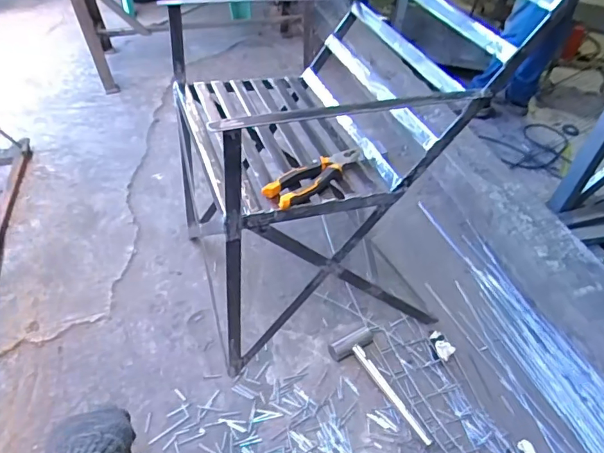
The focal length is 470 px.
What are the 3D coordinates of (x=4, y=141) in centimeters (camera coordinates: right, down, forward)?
(-91.8, -26.2, 144.9)

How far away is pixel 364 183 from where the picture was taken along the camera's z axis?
76.4 cm

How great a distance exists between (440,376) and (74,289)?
837 millimetres

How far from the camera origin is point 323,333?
3.424 feet

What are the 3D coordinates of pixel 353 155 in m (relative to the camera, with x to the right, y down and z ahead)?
(0.085, -0.117, 0.783)

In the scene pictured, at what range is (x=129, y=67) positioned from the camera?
1.85 m

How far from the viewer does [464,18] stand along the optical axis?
28.81 inches

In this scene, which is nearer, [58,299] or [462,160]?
[58,299]

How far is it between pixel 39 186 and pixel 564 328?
1.40 m

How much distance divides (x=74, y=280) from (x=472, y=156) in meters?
1.09

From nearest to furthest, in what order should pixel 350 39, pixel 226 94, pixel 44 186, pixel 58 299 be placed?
pixel 226 94
pixel 58 299
pixel 44 186
pixel 350 39

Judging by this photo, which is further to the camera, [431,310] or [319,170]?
[431,310]

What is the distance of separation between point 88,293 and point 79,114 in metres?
0.81

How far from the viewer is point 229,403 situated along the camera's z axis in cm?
91.9

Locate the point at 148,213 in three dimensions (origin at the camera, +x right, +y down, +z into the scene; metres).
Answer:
(-0.419, -0.034, 1.288)

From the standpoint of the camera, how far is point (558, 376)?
38.88 inches

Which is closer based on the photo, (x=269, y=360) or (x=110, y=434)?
(x=110, y=434)

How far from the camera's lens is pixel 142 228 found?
125.0 centimetres

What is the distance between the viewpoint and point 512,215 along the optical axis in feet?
3.93

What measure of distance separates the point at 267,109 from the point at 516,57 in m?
0.46

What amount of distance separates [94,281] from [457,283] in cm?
88.0

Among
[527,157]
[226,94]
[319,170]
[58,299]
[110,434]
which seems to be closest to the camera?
[110,434]

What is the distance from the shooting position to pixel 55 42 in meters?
1.98
